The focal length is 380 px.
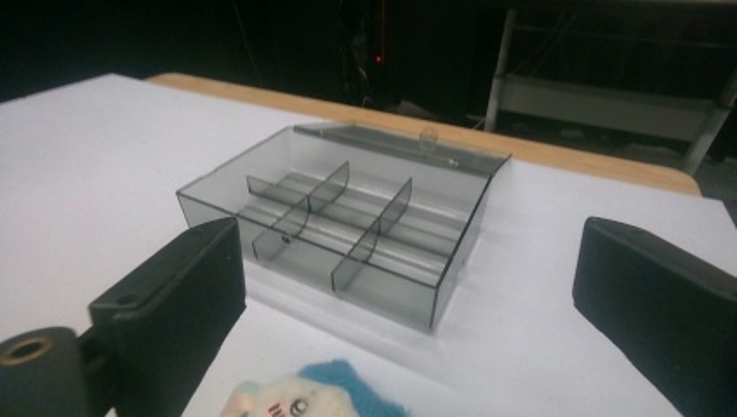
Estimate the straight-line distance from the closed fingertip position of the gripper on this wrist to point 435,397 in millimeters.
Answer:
114

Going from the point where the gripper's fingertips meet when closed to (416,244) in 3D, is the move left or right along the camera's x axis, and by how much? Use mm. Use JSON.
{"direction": "right", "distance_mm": 23}

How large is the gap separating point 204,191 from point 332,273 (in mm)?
118

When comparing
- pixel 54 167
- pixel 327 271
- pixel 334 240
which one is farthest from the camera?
pixel 54 167

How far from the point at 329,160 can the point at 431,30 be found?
1.833 m

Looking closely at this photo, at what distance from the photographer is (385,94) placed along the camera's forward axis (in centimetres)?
231.4

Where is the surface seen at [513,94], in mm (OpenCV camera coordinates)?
(631, -494, 1635)

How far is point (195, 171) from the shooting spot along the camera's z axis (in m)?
0.363

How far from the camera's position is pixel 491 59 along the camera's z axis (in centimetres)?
185.9

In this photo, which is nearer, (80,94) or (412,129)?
(412,129)

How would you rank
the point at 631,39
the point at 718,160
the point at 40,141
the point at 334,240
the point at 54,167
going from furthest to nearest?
the point at 718,160 > the point at 631,39 > the point at 40,141 > the point at 54,167 > the point at 334,240

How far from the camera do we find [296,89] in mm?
2009

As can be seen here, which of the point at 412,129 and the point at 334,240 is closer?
the point at 334,240

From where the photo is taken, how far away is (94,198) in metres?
0.322

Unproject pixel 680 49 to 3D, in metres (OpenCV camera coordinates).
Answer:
(1.307, -0.665, 1.571)

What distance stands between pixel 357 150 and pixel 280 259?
124mm

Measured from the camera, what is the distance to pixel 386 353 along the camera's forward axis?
0.667ft

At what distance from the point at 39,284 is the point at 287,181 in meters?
0.187

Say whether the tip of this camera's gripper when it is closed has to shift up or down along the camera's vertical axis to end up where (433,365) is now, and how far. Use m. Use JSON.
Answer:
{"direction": "down", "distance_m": 0.076}

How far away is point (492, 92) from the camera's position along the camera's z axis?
1645 millimetres

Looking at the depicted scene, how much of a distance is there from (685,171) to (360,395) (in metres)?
1.736

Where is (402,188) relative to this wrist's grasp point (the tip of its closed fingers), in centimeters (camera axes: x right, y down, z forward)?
(1.7, -2.2, 17.6)

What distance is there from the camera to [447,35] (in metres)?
1.848

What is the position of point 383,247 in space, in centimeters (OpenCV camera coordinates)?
(1.0, 2.7, 26.0)

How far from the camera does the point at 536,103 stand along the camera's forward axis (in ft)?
5.296

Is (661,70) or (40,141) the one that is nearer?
(40,141)

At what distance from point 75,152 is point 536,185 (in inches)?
18.31
